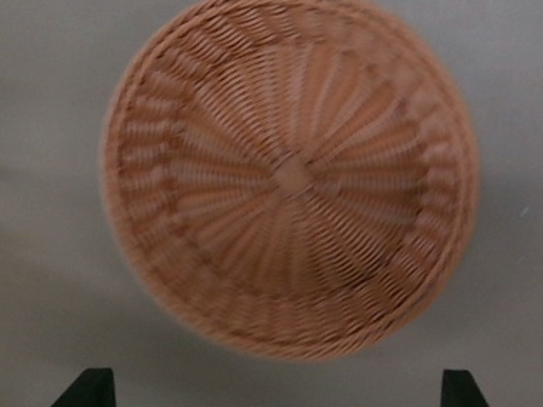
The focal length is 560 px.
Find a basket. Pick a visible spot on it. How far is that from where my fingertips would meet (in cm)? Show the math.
Where the fingertips would meet: pixel (282, 377), depth ≈ 16.3 cm
Basket: pixel (293, 160), depth ≈ 46.8 cm
Forward = object depth - fingertip depth = 46.8 - 16.3 = 30.5 cm
Right of the fingertips ≈ -1.4 cm
Down from the fingertips ≈ -8.6 cm
Distance = sqrt(forward^2 + right^2 + down^2) = sqrt(30.5^2 + (-1.4)^2 + (-8.6)^2) = 31.7 cm
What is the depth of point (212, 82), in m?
0.46
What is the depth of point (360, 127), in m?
0.45
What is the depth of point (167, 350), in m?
0.53
